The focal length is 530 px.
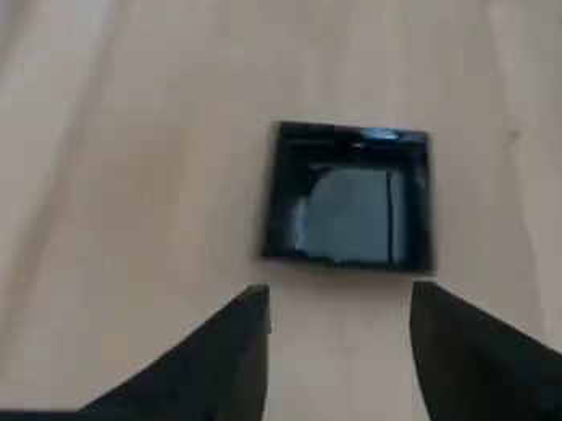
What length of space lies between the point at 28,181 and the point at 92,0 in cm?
10.7

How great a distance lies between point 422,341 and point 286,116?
0.14 meters

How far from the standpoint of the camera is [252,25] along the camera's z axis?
0.823 feet

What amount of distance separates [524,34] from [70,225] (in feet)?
0.72

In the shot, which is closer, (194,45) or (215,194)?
(215,194)

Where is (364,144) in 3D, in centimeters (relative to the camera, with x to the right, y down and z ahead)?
(3.3, -2.6, 20.6)

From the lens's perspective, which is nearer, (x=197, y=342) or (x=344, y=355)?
(x=197, y=342)

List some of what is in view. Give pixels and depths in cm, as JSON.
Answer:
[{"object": "small square black plate", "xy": [351, 197], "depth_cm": 19.6}]

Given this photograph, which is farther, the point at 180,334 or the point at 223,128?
the point at 223,128

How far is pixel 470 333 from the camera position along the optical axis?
79mm

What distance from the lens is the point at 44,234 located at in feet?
0.64

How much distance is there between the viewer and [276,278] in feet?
0.61

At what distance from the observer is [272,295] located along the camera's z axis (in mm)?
183

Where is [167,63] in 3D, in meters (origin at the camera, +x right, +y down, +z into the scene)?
(-0.052, -0.067, 0.239)

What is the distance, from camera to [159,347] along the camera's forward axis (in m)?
0.17

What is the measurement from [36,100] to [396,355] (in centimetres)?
18.2

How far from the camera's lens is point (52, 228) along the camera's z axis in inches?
7.75

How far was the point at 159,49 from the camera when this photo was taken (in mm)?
243
